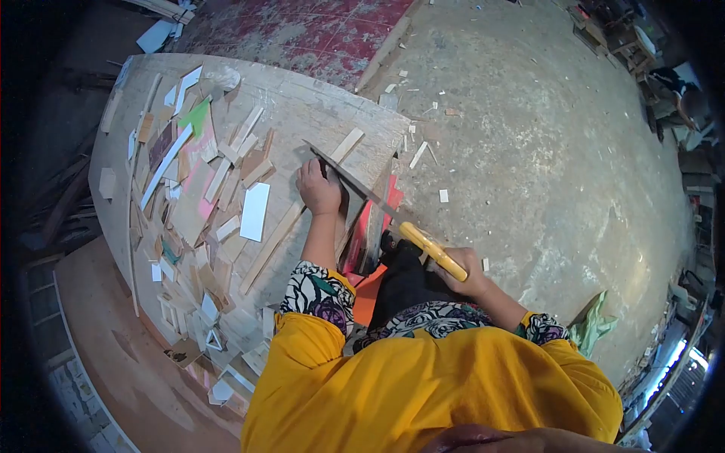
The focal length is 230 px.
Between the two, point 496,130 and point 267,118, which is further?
point 496,130

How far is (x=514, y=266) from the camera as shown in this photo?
1.168 metres

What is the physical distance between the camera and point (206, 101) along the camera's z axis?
47.9cm

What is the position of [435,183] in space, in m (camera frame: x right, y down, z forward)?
(0.312, -0.266, 1.160)

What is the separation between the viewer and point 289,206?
0.493m

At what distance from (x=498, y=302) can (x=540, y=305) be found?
122.3cm

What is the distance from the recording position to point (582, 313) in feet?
3.656

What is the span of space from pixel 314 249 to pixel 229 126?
431mm

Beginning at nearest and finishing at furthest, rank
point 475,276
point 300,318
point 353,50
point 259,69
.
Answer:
point 300,318 → point 475,276 → point 259,69 → point 353,50

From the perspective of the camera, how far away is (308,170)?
16.90 inches

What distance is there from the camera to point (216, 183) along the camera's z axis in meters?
0.489

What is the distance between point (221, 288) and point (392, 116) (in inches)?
23.77

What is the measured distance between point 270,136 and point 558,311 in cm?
183.9

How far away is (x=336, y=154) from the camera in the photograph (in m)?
0.465

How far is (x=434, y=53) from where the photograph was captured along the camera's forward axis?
3.318 ft

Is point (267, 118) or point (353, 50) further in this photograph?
point (353, 50)

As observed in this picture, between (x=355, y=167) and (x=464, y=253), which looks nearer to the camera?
(x=464, y=253)

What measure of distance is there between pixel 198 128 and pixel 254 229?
0.384 m

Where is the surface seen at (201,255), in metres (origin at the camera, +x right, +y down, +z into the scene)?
(-0.494, 0.059, 0.524)

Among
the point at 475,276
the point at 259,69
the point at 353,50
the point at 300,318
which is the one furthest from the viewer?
the point at 353,50

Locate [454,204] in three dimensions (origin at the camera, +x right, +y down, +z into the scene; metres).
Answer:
(0.411, -0.156, 1.157)

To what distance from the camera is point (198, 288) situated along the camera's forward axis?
0.531 m

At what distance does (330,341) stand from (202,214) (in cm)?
49.7
